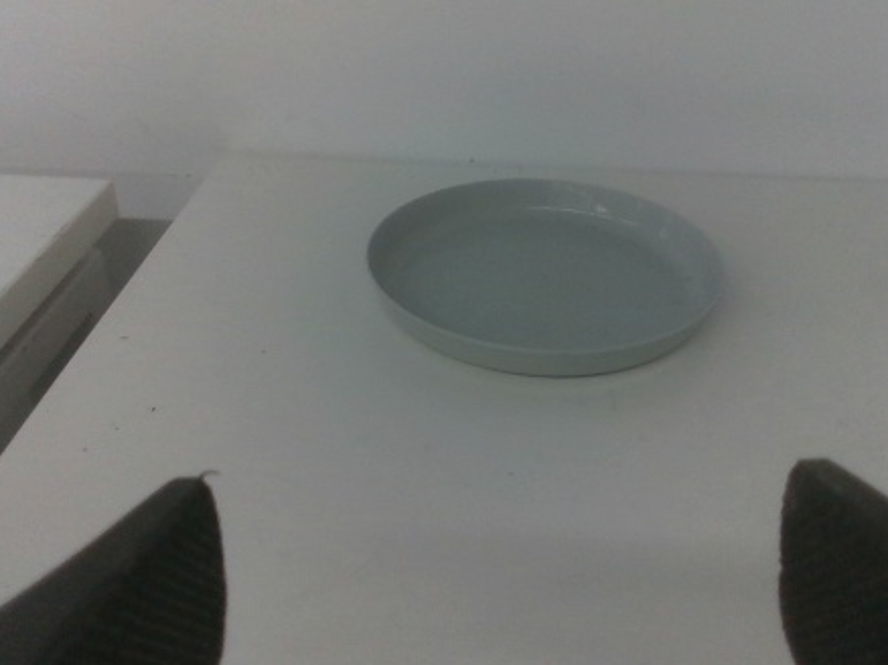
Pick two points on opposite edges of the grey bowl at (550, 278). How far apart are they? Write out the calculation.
Physical span: about 17.7 cm
Edge pixels: (369, 266), (721, 289)
Span in the image = sqrt((721 - 369)^2 + (289 - 266)^2) = 353 px
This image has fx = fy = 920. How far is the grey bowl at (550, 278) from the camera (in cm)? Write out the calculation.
Depth = focal length * physical span / span in the image = 920 * 17.7 / 353 = 46.1 cm
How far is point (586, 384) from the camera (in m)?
0.409
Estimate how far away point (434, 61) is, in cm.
58.4
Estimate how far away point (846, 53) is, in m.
0.570
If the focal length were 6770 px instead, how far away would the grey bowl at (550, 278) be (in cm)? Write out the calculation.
Depth = focal length * physical span / span in the image = 6770 * 17.7 / 353 = 339.5 cm
